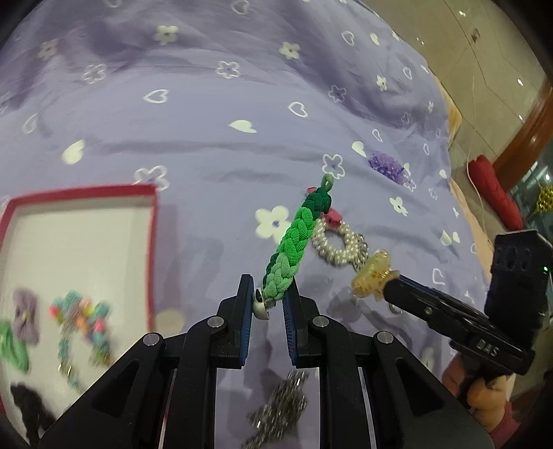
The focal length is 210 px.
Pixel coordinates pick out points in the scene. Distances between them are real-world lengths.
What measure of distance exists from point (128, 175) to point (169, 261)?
0.384ft

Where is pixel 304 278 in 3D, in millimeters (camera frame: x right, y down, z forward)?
(36, 48, 196)

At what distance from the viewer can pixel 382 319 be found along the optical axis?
19.5 cm

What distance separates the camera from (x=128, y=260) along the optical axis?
15.3 cm

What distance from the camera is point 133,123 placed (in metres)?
0.218

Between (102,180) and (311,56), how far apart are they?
0.439m

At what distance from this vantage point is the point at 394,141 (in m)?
0.476

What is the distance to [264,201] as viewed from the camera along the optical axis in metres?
0.227

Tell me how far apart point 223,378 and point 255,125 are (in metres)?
0.300

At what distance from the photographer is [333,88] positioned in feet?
1.260

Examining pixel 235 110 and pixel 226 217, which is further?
pixel 235 110

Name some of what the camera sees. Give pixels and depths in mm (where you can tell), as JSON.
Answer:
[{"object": "braided green fabric bracelet", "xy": [294, 242]}, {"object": "red-rimmed white box", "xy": [149, 241], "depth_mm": 143}]

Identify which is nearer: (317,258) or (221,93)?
(317,258)

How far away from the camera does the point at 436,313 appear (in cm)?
10.6

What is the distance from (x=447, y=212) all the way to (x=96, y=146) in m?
0.835

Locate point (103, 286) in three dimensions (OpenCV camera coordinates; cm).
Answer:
(-13.5, 4.8, 13.3)

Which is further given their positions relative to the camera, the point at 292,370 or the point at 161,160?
the point at 161,160

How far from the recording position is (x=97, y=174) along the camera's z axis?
7.28 inches
